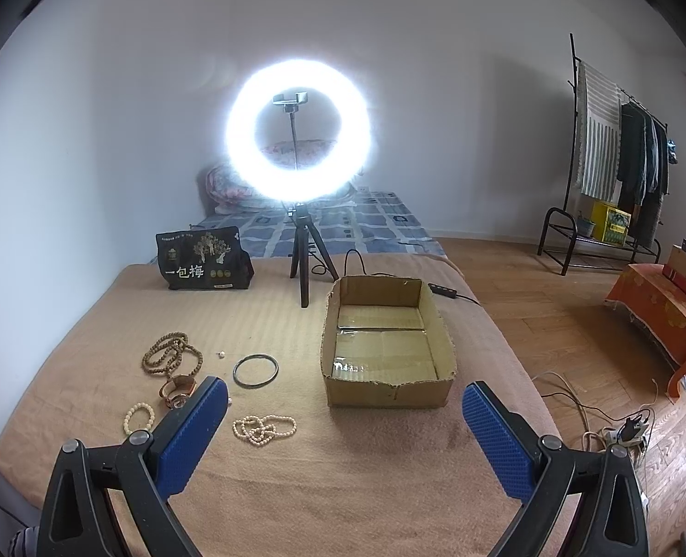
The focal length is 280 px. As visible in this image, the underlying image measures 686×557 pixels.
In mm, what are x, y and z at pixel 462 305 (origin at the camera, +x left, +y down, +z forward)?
(-256, 56, 568)

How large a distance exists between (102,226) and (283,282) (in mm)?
587

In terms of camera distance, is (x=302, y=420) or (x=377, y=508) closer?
(x=377, y=508)

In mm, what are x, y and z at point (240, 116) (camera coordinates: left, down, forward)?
(195, -314, 455)

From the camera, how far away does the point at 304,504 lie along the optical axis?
226mm

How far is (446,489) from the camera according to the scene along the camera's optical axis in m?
0.232

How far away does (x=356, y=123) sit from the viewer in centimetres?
43.8

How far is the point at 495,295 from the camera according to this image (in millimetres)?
1217

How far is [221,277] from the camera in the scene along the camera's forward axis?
61.5 centimetres

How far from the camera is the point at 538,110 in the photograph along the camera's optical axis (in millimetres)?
1412

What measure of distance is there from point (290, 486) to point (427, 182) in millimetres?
1829

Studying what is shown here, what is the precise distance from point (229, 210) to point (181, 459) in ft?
4.527

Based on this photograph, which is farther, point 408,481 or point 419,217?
point 419,217

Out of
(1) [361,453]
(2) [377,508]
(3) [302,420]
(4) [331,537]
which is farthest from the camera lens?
(3) [302,420]

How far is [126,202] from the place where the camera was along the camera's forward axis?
69.6 centimetres

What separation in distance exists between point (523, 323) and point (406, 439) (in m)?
0.994

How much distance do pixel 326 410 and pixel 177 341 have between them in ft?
1.020

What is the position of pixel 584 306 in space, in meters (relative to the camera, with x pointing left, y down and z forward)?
(-1.302, 0.125, 1.106)

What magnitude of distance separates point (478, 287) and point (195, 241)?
4.041ft

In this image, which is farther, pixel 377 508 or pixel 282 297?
pixel 282 297

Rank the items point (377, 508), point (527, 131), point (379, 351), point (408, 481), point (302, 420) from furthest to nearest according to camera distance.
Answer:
point (527, 131)
point (379, 351)
point (302, 420)
point (408, 481)
point (377, 508)

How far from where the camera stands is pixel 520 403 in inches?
12.84

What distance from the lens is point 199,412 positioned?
0.254ft
